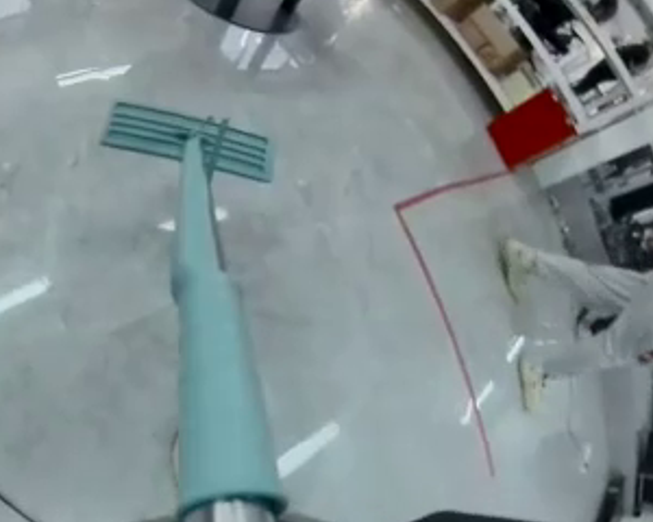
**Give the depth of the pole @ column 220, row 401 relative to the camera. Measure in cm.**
around 8.8 centimetres

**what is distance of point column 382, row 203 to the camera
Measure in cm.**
around 106.4 centimetres

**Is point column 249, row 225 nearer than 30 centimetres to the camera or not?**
no

